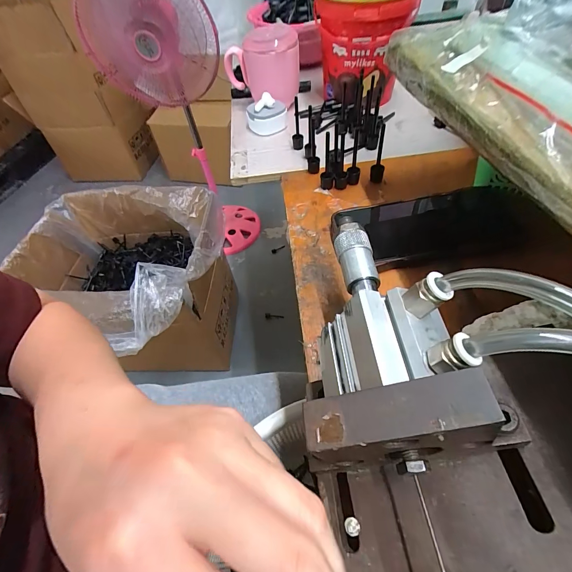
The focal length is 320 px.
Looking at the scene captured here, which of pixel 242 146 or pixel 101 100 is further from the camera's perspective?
pixel 101 100

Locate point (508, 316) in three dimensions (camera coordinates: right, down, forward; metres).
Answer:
(0.144, 0.020, 0.206)

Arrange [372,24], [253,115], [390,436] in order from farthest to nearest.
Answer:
1. [253,115]
2. [372,24]
3. [390,436]

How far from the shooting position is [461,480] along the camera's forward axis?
15.5cm

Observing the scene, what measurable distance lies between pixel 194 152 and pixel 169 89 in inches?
9.43

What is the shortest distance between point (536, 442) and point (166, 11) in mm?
1093

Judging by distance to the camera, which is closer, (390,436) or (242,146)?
(390,436)

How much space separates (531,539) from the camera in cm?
13.6

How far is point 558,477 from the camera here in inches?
5.62

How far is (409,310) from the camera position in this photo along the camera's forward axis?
0.152 meters

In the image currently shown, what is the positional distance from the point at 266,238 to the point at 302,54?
0.789 m

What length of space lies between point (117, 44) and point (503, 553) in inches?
48.80

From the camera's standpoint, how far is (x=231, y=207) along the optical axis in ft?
4.686

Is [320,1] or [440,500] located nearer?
[440,500]

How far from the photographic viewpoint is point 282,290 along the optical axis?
3.747ft

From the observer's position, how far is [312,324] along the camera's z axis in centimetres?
26.1

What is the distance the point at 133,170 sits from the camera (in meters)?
1.565

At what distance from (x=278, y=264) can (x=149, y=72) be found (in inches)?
28.12

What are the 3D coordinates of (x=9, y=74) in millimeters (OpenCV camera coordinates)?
(-1225, -935, 1405)

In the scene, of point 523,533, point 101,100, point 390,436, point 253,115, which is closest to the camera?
point 390,436

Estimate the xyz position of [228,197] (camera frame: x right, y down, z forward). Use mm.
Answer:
(-293, -454, 1624)

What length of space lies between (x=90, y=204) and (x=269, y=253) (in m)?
0.634

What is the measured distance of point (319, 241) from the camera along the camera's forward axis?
0.317m
